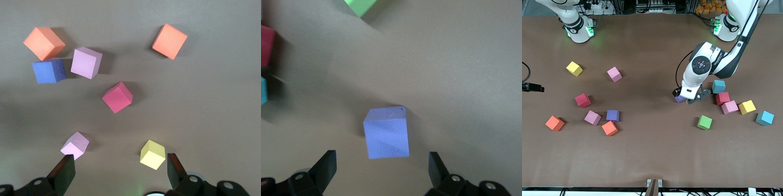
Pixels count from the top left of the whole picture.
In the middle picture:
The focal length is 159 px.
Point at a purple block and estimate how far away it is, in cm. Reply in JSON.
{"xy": [386, 132], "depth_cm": 21.3}
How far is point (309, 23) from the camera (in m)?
0.242
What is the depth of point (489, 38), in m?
0.240
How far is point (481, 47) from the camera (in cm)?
24.4
